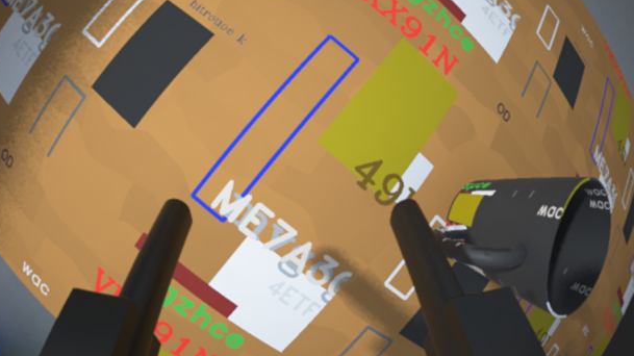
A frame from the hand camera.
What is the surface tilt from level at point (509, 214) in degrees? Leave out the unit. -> 87
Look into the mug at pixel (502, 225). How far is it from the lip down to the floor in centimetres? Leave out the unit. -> 9.5
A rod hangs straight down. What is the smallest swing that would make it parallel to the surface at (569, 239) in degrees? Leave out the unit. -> 3
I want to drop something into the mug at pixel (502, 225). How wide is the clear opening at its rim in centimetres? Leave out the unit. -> 7.6
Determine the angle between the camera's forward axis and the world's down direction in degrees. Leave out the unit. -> 11
